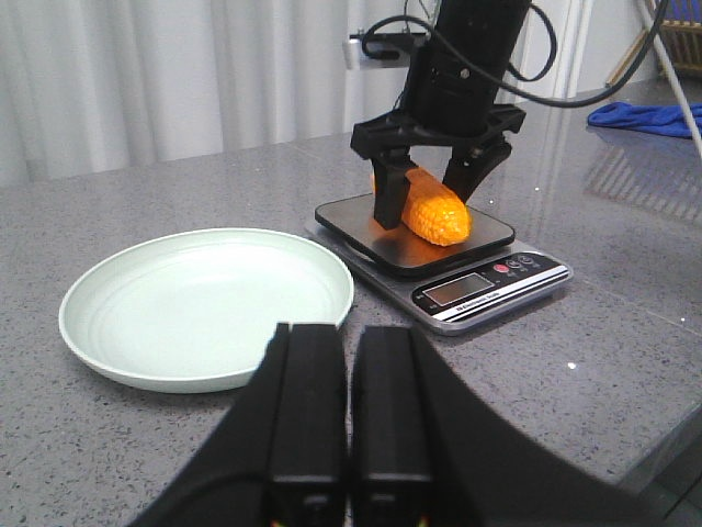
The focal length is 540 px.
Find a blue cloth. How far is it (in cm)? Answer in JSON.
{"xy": [652, 120], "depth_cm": 90.4}
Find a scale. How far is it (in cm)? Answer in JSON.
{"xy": [454, 288], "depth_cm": 39.7}
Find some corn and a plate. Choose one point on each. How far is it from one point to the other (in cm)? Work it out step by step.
Corn: at (434, 214), depth ≈ 41.7 cm
Plate: at (173, 315), depth ≈ 38.8 cm
Gap in the image plane ≈ 20.6 cm
Depth gap = 41.7 - 38.8 = 2.9 cm
Distance = √(gap in the image plane² + depth gap²) = √(20.6² + 2.9²) = 20.8 cm
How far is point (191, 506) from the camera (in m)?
0.06
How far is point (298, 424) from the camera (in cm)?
8.1
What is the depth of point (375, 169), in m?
0.40
